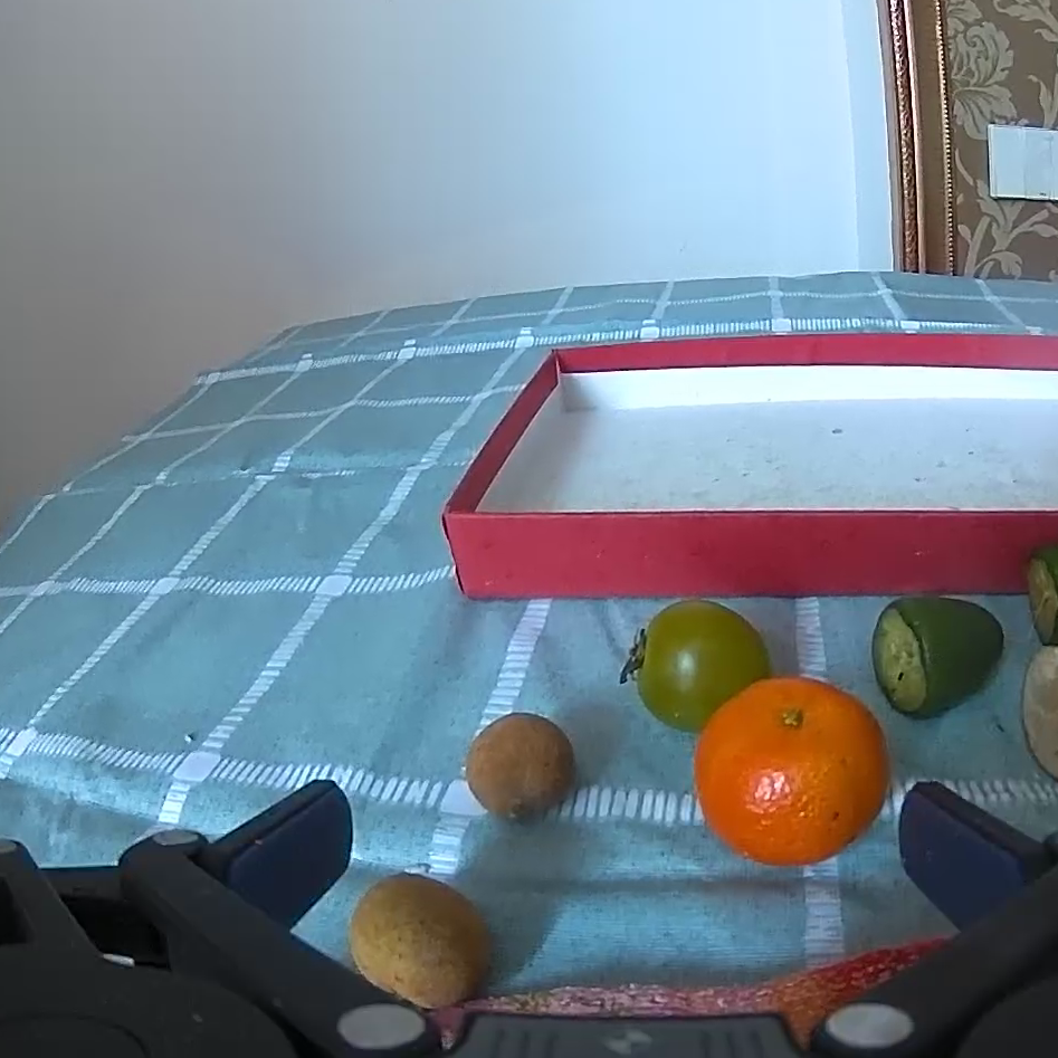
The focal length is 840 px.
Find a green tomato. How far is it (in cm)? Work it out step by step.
Position in the image: (695, 651)
Endpoints: (646, 708), (741, 616)
Size in pixels = √((741 - 646)² + (708 - 616)²) = 132 px
Actual size ≈ 3.4 cm
Depth = focal length · actual size / size in pixels = 840 · 3.4 / 132 = 21.6 cm
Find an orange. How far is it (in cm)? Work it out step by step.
Position in the image: (789, 763)
Endpoints: (694, 771), (888, 771)
Size in pixels = 888 - 694 = 194 px
Actual size ≈ 4.3 cm
Depth = focal length · actual size / size in pixels = 840 · 4.3 / 194 = 18.6 cm
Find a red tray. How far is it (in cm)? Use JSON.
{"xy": [845, 460], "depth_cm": 35.3}
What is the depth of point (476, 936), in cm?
15.7
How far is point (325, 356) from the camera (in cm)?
61.3
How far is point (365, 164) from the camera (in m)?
0.816
